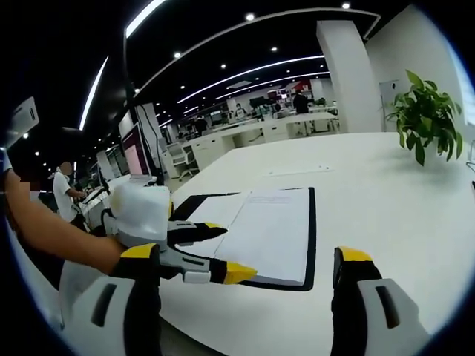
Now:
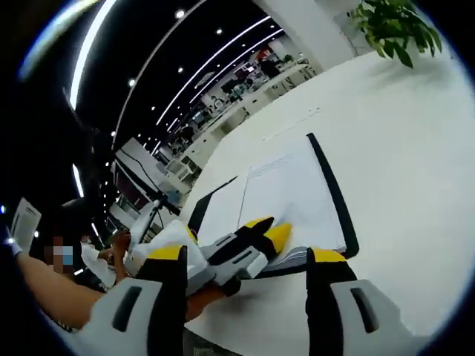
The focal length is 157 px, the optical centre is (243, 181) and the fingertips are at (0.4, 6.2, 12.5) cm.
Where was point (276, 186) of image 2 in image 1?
[267, 219]
